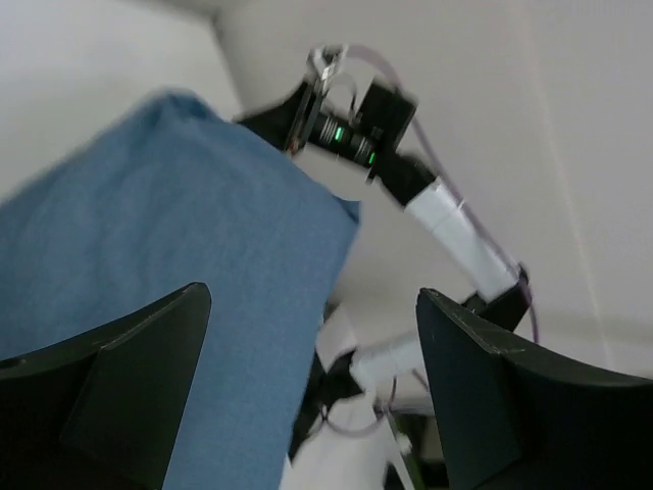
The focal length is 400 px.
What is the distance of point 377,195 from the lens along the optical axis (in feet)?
2.953

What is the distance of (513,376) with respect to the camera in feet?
0.237

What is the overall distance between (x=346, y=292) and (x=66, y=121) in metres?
0.680

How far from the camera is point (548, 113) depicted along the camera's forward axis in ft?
2.372

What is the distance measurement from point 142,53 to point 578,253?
2.886ft

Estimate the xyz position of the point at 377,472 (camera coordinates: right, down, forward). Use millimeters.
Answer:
(111, 537, 936)

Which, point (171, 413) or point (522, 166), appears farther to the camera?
point (522, 166)

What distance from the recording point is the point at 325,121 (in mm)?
537

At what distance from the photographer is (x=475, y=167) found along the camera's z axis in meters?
0.807

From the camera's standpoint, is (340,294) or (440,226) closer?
(440,226)

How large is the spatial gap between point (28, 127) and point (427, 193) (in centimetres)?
50.2

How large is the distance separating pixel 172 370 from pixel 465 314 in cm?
8.5

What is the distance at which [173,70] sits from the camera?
745 millimetres

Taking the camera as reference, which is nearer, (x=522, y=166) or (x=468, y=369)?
(x=468, y=369)

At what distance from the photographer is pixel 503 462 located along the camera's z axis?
0.076 metres

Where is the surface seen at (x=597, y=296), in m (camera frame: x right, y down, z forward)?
(0.520, 0.101, 0.773)

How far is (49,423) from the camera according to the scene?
64mm

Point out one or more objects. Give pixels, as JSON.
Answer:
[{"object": "blue pillowcase", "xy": [154, 235]}]
